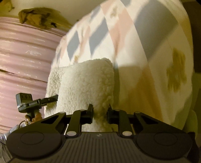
camera depth of the quilt at (x=144, y=43) (inches):
7.2
the spot at pixel (x=138, y=103) vs the spot at pixel (x=177, y=87) closest:
spot at pixel (x=177, y=87)
the spot at pixel (x=167, y=63) z-depth (inches):
5.7
the spot at pixel (x=148, y=23)-to-spot at pixel (x=117, y=27) depth gap (inches):
4.6
the spot at pixel (x=138, y=103) ↔ the quilt at (x=144, y=43) distance (inches):
5.4
the spot at pixel (x=165, y=69) depth from viewpoint (inches):
5.7
distance from camera to the spot at pixel (x=37, y=60) (inches):
62.2
